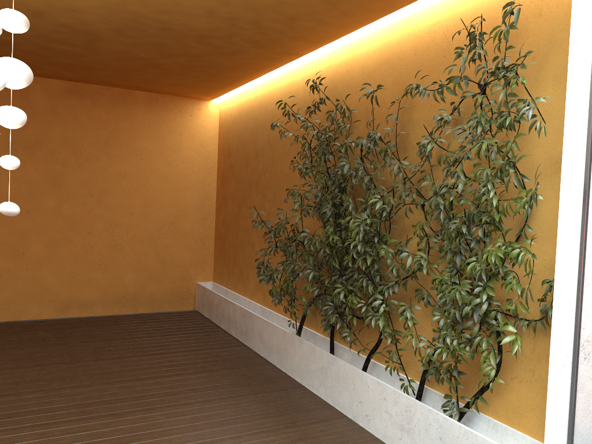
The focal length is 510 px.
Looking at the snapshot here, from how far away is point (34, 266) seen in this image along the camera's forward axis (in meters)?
6.38

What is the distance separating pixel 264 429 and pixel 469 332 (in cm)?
156

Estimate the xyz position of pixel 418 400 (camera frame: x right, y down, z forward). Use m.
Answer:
(0.77, 1.12, 3.21)

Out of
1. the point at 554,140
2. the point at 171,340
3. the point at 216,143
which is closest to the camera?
the point at 554,140

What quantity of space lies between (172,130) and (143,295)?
231cm

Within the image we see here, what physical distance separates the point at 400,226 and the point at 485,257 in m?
1.19

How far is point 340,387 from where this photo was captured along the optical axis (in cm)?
396

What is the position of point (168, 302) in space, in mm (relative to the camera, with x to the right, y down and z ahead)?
(-1785, 1121, 7181)

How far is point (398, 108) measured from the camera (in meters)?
3.81

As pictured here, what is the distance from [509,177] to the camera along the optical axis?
2512mm

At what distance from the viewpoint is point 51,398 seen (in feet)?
13.0

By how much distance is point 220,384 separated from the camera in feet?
14.5

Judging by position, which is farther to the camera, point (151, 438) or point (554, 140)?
point (151, 438)

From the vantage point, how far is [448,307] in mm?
3001

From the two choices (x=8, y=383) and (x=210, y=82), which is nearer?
(x=8, y=383)

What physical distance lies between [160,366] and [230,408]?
1.20 metres

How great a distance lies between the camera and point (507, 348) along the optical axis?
2904 mm

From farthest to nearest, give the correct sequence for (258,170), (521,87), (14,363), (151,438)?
(258,170) → (14,363) → (151,438) → (521,87)

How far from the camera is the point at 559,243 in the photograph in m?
2.37

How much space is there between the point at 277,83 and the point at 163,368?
10.5 ft

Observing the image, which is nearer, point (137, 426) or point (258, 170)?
point (137, 426)

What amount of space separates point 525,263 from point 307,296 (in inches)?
111

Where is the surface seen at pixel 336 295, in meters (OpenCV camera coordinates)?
(0.30, 0.53, 3.72)
